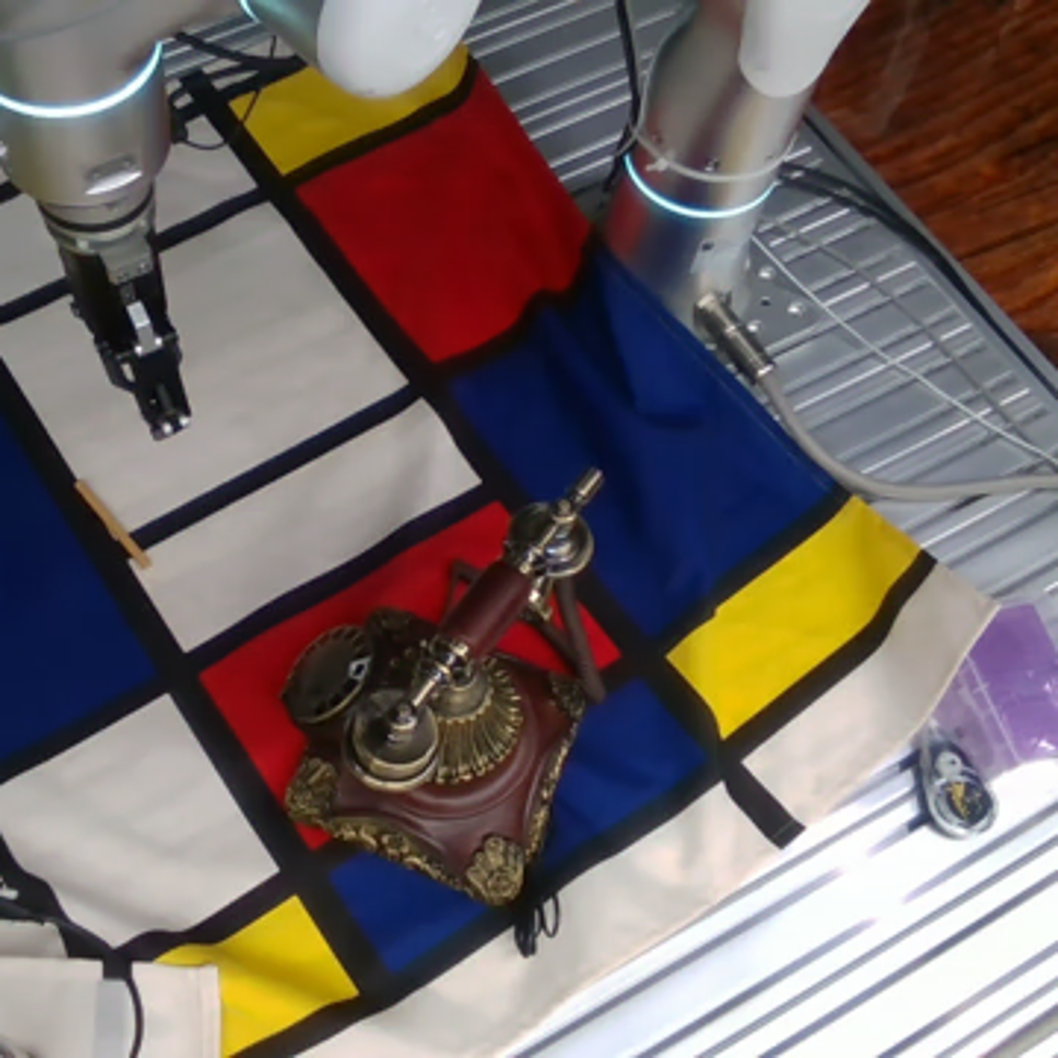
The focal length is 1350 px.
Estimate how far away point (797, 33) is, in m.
0.909
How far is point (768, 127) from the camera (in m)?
1.002
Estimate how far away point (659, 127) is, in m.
1.037
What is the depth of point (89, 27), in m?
0.639
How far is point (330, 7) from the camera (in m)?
0.615
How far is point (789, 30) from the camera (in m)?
0.902
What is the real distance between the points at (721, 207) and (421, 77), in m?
0.484
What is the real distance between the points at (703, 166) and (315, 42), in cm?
49.8
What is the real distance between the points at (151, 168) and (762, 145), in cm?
50.7
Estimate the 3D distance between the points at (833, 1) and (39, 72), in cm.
54.6
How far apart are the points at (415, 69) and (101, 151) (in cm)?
17.3
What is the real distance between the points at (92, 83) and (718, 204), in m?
0.580
